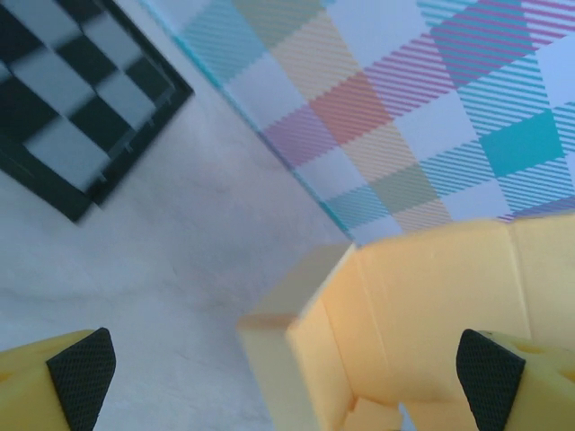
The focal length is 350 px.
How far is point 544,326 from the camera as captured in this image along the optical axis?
237 mm

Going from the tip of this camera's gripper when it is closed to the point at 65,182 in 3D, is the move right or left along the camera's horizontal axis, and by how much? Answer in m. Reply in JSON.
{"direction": "left", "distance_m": 0.149}

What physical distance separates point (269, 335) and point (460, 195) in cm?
50.2

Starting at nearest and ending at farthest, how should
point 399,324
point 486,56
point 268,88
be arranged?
1. point 399,324
2. point 486,56
3. point 268,88

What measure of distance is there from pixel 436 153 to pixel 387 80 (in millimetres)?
142

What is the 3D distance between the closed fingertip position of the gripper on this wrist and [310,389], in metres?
0.124

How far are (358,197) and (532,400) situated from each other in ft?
1.844

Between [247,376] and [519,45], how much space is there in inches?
18.84

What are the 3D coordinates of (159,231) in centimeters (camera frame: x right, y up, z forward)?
(-11.6, -1.4, 33.4)

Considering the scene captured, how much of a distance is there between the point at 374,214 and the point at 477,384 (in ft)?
1.878

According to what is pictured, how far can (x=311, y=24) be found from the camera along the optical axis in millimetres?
423

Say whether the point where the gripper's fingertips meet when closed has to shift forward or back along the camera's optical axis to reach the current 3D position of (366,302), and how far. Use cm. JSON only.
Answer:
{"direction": "forward", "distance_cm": 17.9}

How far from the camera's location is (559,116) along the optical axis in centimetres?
45.5

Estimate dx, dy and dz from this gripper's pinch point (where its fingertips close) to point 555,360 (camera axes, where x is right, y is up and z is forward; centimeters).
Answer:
(5.5, 0.6, -2.2)

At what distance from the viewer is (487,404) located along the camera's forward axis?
80 millimetres

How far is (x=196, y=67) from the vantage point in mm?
462

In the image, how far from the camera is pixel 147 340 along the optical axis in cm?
29.0

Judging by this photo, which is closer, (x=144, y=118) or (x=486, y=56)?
(x=144, y=118)

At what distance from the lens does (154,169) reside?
0.353m

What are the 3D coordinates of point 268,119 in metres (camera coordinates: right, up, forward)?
(-0.021, 0.146, 0.533)

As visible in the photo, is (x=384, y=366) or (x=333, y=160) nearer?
(x=384, y=366)

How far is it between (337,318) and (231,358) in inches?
5.21

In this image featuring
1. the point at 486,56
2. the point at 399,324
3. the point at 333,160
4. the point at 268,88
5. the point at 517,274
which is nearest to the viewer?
the point at 517,274

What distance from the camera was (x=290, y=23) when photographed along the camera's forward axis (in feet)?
1.399

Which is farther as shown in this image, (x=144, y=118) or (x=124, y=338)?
(x=144, y=118)

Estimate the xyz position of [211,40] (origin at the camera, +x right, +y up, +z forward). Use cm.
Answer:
(-9.3, 23.0, 45.8)

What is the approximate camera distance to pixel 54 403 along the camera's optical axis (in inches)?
2.77
